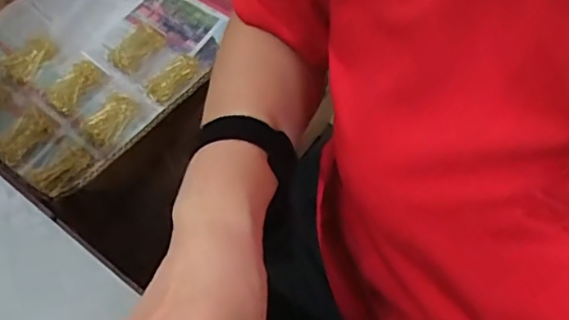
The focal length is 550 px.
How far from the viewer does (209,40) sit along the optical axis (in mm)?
724

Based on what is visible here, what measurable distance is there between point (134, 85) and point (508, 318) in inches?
21.01

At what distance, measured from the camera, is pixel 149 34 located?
0.71 meters

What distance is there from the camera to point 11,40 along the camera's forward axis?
72.0 cm

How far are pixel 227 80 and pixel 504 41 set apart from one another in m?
0.19

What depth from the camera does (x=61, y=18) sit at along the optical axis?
0.72 metres

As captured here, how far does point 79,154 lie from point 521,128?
53.1cm

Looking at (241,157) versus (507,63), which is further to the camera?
(241,157)

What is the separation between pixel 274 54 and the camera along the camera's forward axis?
0.37m

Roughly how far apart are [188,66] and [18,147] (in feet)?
0.73

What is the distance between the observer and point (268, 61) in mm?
369

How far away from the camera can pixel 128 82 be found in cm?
69.1

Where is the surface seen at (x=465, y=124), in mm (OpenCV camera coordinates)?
(82, -16, 250)

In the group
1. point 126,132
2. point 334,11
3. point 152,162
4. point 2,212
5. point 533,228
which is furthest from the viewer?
point 126,132

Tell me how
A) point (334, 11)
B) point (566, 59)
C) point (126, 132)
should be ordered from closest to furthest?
1. point (566, 59)
2. point (334, 11)
3. point (126, 132)

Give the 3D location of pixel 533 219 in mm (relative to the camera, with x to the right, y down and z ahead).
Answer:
(110, 26, 246)

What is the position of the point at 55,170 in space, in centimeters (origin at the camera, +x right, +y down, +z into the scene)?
(-26.2, 1.2, 63.5)

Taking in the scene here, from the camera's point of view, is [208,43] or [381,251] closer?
[381,251]

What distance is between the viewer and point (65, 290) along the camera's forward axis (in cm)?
33.5

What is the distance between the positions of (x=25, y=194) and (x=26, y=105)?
375 mm

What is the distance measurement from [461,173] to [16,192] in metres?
0.28

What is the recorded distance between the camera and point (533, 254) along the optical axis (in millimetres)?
255

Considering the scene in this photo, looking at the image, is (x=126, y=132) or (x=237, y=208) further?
(x=126, y=132)
